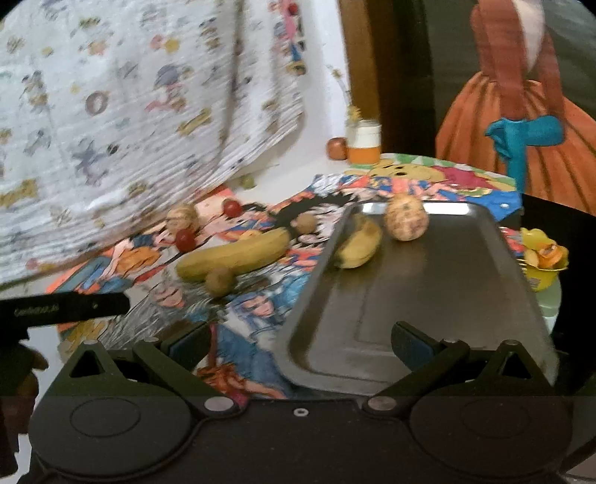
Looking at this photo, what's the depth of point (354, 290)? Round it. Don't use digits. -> Twenty-five centimetres.
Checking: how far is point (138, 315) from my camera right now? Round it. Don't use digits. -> Twenty-four centimetres.
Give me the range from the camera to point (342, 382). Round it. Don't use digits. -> Fifteen centimetres.
